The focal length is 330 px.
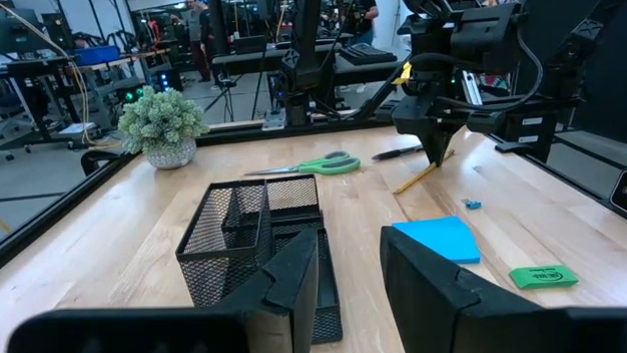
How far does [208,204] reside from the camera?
0.270 metres

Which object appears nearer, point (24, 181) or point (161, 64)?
point (24, 181)

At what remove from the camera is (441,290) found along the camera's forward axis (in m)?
0.064

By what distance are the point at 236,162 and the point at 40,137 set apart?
4.621 metres

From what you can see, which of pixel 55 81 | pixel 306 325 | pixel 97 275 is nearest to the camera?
pixel 306 325

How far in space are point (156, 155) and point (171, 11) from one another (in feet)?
17.069

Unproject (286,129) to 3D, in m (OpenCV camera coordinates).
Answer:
(-0.059, -0.104, 0.731)

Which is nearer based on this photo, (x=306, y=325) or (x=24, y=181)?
(x=306, y=325)

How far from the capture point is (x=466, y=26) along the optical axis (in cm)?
38.4

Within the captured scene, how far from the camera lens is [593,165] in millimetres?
2286

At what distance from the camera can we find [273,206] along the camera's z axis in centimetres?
44.1

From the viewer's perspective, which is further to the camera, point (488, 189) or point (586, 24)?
point (586, 24)

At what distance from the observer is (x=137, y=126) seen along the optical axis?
542 millimetres

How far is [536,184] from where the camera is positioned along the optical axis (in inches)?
17.49

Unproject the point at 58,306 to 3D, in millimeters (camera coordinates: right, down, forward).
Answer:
(-250, 127, 316)

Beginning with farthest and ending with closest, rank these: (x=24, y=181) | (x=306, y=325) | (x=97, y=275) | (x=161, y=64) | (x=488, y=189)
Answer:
(x=161, y=64)
(x=24, y=181)
(x=488, y=189)
(x=97, y=275)
(x=306, y=325)

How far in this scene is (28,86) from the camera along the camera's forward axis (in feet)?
12.227

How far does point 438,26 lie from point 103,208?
0.546 metres

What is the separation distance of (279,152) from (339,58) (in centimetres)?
76.1

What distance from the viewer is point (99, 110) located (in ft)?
13.756

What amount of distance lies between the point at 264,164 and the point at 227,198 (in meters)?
0.293

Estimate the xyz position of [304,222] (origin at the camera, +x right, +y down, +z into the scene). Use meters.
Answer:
(-0.011, 0.058, 0.410)

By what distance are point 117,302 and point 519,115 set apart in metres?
0.827
